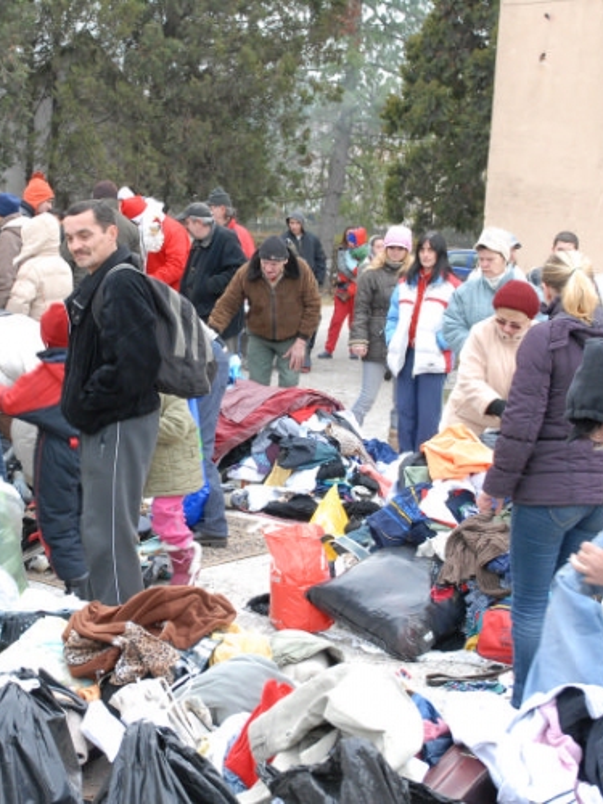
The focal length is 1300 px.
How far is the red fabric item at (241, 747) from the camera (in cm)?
362.9
